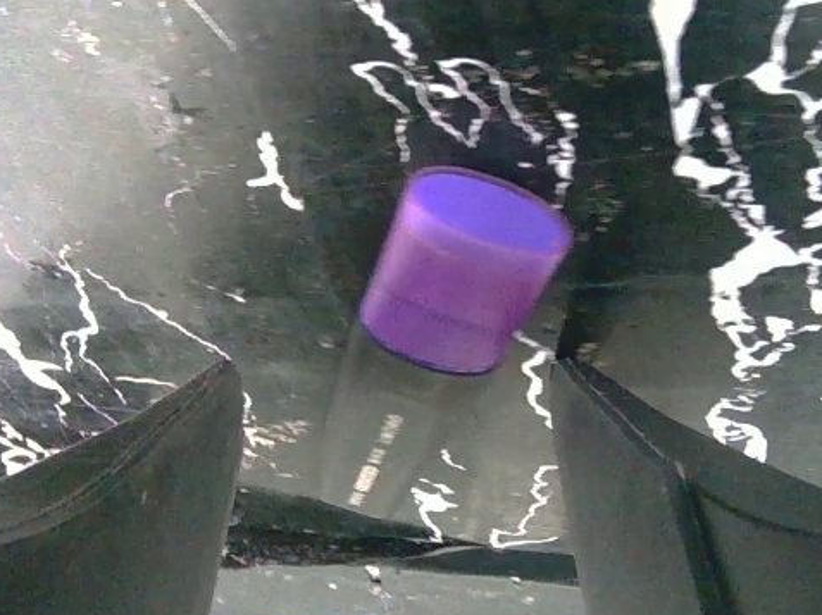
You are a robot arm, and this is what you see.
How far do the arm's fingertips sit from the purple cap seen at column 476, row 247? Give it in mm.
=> 43 mm
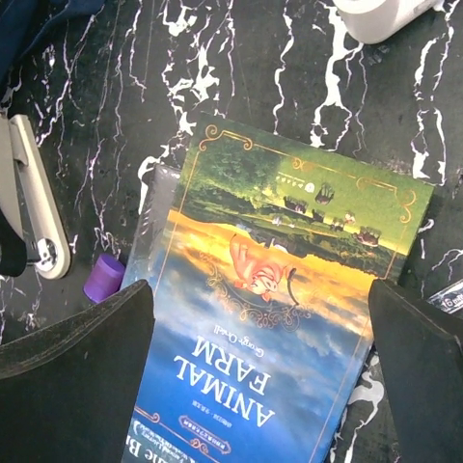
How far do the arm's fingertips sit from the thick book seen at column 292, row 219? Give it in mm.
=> 97 mm
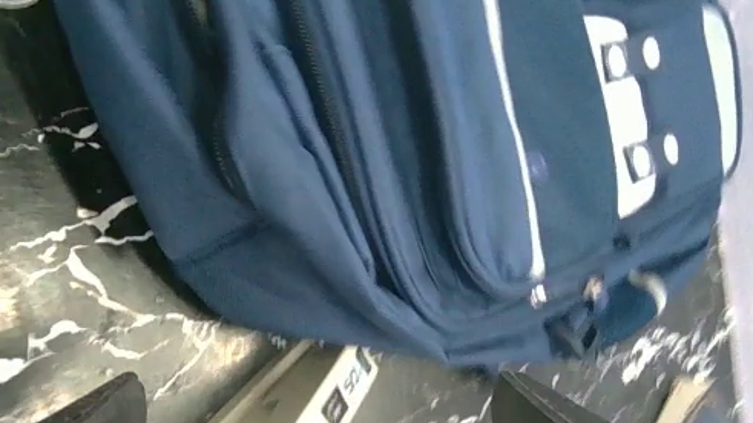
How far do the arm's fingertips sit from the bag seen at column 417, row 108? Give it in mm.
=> 136 mm
